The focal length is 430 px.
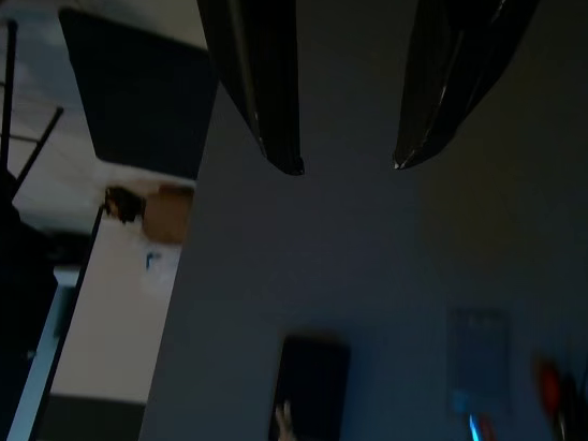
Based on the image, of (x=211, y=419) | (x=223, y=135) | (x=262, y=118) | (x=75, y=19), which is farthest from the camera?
(x=75, y=19)

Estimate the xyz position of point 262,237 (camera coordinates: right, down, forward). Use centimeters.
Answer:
(-3.1, 1.7, 42.1)

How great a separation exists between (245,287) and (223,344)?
0.183 feet

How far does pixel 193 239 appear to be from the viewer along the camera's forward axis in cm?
42.2

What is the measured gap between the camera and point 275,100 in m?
0.080

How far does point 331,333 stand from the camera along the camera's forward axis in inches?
15.09

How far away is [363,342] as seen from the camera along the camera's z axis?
1.252ft

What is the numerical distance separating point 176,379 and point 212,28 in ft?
1.157

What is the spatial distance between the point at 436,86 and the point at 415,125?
1.6cm

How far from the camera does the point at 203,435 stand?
349 mm

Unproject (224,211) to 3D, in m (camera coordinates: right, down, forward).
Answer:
(-0.070, -0.009, 0.433)

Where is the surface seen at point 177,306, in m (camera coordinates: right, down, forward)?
(-0.108, 0.079, 0.396)

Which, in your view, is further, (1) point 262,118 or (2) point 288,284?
(2) point 288,284

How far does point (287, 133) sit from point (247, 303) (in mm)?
324

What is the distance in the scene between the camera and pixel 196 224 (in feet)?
1.406

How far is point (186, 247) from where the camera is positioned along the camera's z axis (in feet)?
1.377

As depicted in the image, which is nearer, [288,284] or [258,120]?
[258,120]

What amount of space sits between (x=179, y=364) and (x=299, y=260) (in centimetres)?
14.3

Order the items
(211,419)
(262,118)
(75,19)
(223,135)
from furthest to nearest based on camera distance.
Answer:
(75,19) > (223,135) > (211,419) > (262,118)

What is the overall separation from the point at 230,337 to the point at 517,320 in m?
0.269

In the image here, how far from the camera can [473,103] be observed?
0.264 feet

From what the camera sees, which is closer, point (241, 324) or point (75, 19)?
point (241, 324)

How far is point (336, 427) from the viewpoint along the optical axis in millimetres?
338
